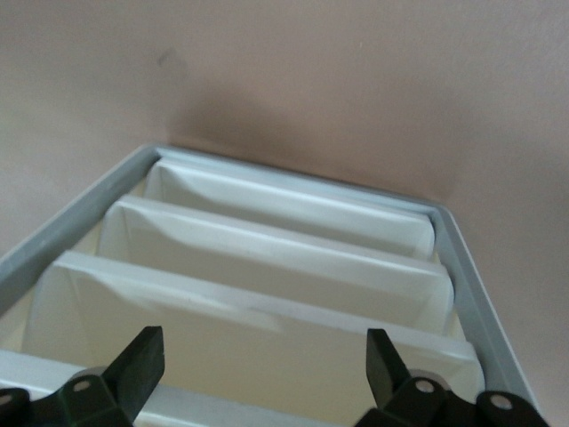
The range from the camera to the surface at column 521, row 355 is 0.398 metres.
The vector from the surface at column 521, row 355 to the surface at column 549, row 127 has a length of 0.278 metres.
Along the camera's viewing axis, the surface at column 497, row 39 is 0.233 metres out.
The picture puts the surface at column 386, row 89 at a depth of 0.264 metres.
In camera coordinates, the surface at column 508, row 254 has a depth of 0.326 metres.
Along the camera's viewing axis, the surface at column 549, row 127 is 0.258 metres out.
